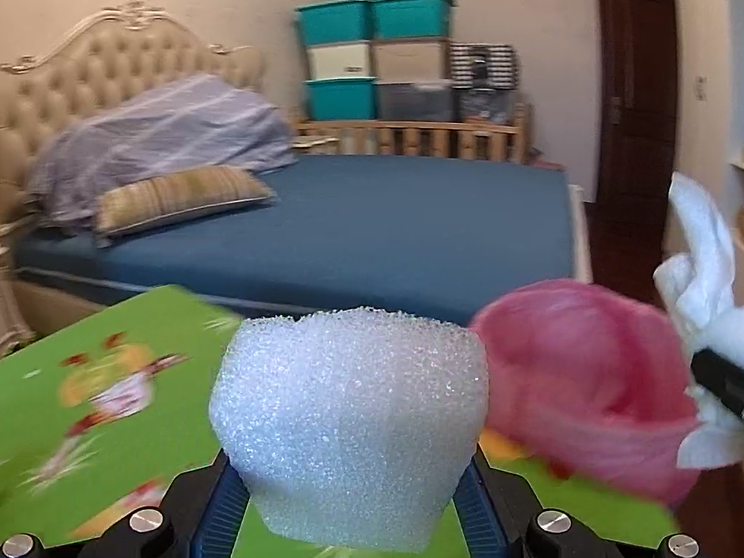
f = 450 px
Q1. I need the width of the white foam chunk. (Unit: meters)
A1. 0.054 m

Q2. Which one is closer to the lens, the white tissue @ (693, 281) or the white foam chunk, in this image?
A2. the white foam chunk

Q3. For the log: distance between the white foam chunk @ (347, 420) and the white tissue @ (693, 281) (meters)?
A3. 0.177 m

